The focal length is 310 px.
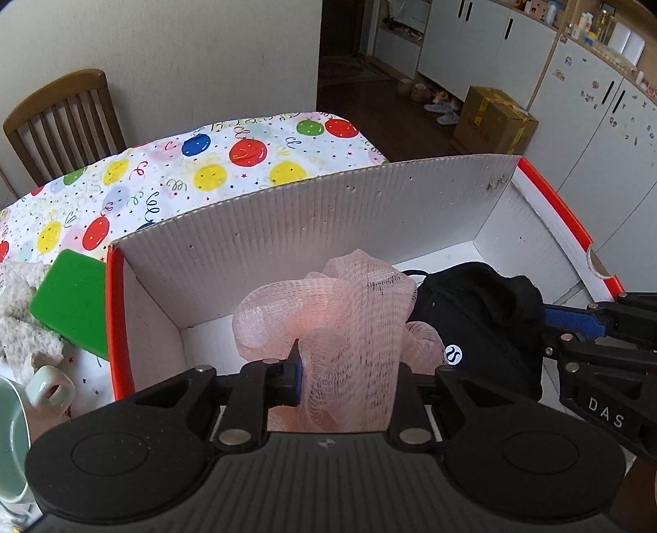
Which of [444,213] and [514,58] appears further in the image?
[514,58]

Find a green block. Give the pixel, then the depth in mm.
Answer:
(74,303), 173 mm

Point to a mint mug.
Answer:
[49, 389]

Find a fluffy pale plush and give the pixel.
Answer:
(20, 311)

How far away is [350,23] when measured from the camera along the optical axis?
2.018 metres

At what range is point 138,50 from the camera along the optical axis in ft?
1.983

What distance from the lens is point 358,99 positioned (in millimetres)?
1849

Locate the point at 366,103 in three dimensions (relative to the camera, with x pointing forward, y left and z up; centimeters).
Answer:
(181.6, -27.4, 112.6)

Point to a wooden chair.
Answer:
[66, 115]

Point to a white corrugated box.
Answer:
(328, 213)

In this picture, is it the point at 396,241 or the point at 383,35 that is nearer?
the point at 396,241

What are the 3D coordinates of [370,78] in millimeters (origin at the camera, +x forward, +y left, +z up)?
(2075, -363, 1547)

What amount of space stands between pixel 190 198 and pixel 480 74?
1913 mm

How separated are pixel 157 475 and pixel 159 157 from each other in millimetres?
355

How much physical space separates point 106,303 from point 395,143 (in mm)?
1703

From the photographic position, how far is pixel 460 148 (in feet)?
5.048

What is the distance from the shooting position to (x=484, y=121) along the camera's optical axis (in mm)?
1287

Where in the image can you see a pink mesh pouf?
(328, 311)

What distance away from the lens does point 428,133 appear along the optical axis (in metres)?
1.670

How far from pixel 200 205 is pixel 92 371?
179 mm

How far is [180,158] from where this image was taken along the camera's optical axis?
0.307m

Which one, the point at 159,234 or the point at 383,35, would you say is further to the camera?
the point at 383,35

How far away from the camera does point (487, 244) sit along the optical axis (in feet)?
0.812
